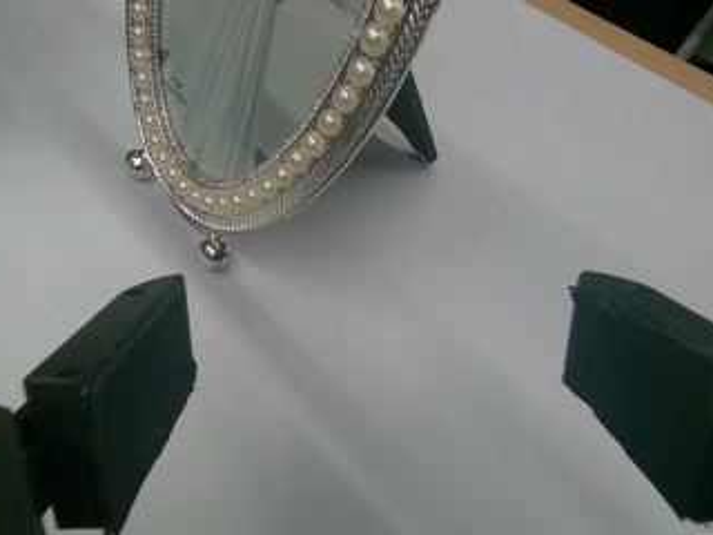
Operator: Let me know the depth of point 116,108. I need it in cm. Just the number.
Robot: 22.1
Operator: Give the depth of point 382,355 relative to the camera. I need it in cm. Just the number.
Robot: 17.1
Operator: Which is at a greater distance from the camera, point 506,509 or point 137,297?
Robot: point 506,509
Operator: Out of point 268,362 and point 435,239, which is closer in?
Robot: point 268,362
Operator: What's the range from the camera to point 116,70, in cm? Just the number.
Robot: 23.7
